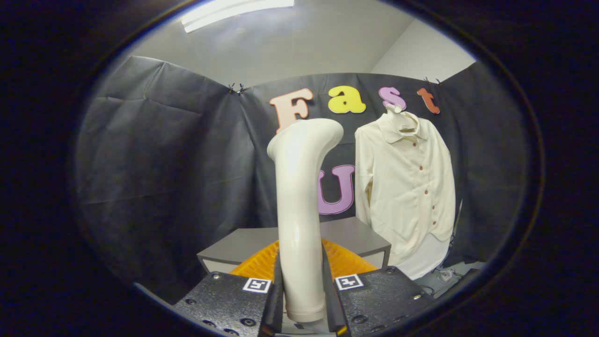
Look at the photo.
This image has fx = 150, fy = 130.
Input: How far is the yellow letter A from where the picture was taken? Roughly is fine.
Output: 0.83m.
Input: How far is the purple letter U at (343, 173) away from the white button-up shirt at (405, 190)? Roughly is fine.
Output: 0.39m.
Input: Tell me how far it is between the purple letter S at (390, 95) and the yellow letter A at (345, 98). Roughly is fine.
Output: 0.36m.
